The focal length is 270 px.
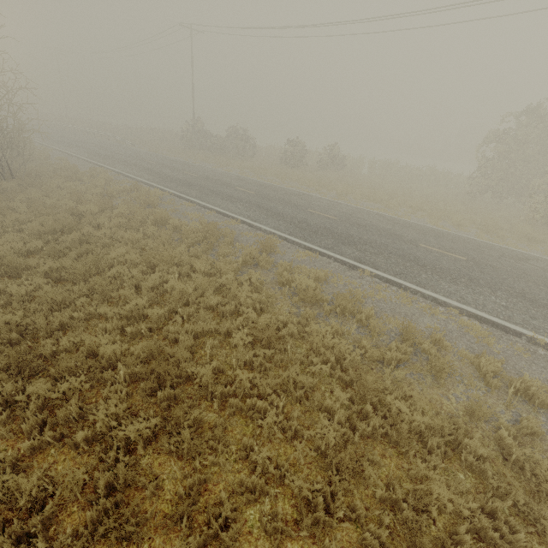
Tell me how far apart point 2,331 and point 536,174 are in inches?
1074

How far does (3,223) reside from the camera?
411 inches

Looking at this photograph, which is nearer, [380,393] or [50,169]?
[380,393]

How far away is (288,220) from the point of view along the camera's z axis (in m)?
13.3

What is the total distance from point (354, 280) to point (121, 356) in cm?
680

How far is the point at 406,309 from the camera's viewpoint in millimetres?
7977

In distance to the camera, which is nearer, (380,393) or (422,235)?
(380,393)

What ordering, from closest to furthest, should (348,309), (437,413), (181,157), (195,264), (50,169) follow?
1. (437,413)
2. (348,309)
3. (195,264)
4. (50,169)
5. (181,157)

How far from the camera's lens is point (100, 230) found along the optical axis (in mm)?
10969

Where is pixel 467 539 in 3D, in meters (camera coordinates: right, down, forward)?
(2.44, 3.34, 3.46)

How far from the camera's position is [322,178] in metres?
22.7

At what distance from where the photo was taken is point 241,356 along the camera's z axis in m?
5.83

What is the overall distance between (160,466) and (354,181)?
24850 millimetres

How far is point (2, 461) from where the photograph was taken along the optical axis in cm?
394

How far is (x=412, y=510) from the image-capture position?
3959 mm

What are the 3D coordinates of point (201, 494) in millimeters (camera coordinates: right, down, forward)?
(-1039, 3165, 3934)

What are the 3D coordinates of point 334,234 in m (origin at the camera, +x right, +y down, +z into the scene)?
(2.67, -1.76, 12.13)

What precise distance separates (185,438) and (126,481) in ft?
3.04

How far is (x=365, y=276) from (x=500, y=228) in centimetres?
1223

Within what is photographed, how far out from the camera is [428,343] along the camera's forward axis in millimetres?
6508

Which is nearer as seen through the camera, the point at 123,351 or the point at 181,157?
the point at 123,351

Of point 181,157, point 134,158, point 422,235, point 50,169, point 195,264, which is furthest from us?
point 181,157

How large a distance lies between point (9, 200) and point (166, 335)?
41.9 ft
